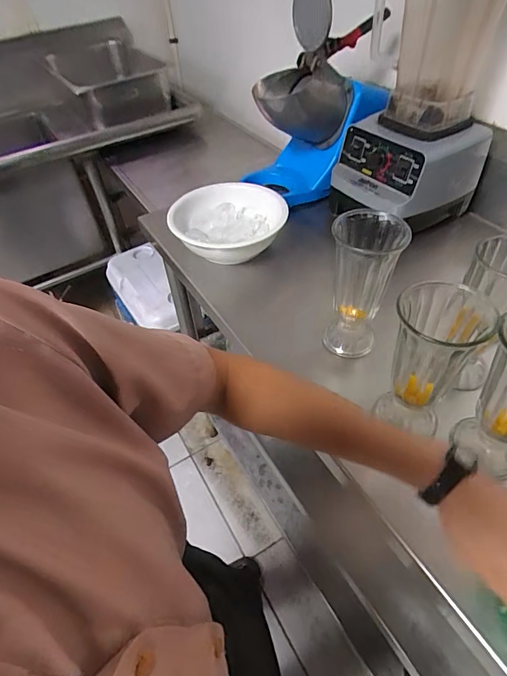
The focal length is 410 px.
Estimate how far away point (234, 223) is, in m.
0.718
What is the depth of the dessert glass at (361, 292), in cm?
53.8
